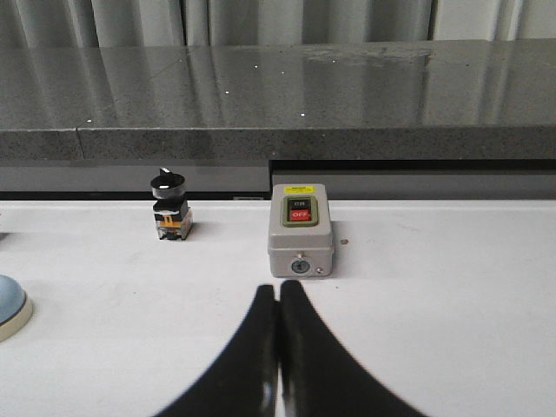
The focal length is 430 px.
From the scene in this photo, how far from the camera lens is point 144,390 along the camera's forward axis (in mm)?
298

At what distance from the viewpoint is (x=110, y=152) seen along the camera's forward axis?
50.7cm

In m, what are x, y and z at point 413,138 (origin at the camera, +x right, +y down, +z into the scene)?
(0.152, -0.066, 0.474)

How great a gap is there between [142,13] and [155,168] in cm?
65.9

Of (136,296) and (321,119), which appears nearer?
(136,296)

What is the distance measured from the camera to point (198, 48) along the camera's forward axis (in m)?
0.997

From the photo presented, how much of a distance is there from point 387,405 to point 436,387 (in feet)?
0.867

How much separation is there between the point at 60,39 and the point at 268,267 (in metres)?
0.988

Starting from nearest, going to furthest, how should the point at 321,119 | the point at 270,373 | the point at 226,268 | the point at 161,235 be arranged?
the point at 270,373 < the point at 226,268 < the point at 161,235 < the point at 321,119

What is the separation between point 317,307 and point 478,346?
0.124 metres

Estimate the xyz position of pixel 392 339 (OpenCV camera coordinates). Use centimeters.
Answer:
(8.9, 10.8, 32.9)

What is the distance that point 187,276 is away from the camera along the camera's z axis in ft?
1.332

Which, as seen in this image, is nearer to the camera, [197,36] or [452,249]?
[452,249]

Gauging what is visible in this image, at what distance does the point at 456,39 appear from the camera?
3.284 feet

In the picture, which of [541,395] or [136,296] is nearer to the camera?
[541,395]

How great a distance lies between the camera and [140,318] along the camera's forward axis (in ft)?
1.177

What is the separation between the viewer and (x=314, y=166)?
52.5 cm

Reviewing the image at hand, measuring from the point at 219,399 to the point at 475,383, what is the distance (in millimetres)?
285

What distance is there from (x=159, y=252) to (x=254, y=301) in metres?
0.360

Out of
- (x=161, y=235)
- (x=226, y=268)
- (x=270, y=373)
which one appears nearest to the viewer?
(x=270, y=373)

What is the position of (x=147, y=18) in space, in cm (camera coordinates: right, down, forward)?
(-30.4, -42.7, 102.4)

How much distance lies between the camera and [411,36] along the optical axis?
1.021 meters

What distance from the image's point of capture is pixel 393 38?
1043 millimetres
